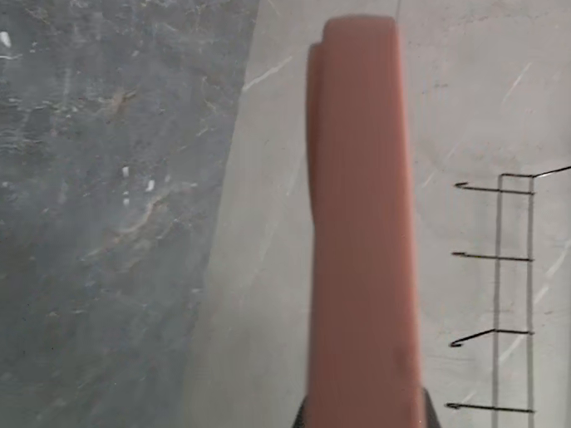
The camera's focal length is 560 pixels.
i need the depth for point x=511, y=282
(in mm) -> 657
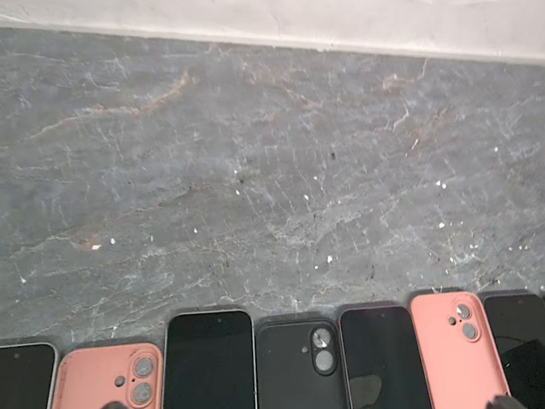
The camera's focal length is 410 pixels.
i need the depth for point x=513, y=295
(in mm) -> 406
